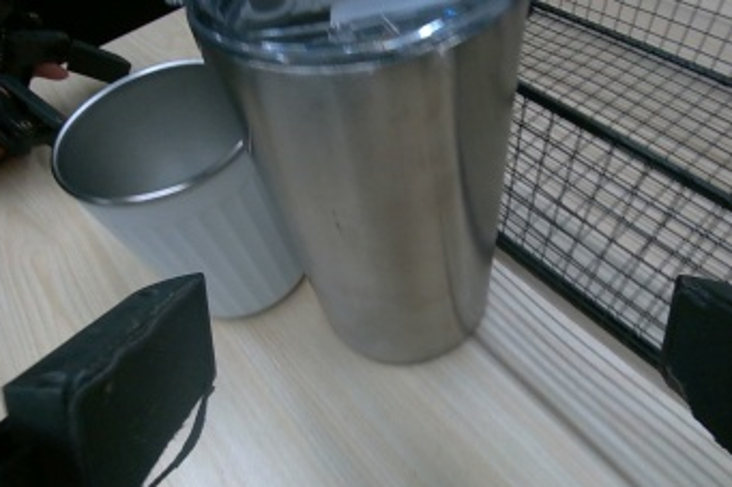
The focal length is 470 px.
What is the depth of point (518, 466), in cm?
19.6
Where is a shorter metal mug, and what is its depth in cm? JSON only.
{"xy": [170, 204], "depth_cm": 16.8}
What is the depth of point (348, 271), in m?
0.164
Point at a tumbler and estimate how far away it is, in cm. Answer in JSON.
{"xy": [391, 183], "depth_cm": 13.1}
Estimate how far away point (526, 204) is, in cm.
27.1
